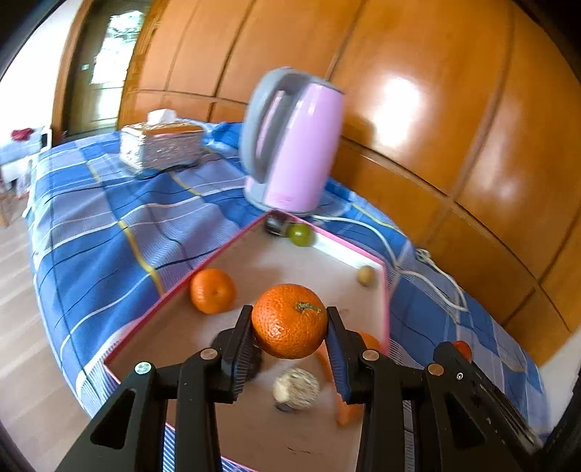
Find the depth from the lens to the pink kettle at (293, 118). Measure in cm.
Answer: The camera is 28.8 cm from the pink kettle at (293, 118).
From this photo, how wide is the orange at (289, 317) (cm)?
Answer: 3.5 cm
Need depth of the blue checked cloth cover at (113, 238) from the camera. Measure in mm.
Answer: It's roughly 204 mm from the lens.
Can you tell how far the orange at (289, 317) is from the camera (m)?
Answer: About 0.094 m.
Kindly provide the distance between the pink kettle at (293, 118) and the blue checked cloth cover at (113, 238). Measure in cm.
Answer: Straight line: 29.3 cm.
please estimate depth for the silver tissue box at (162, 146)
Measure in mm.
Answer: Roughly 349 mm from the viewpoint.
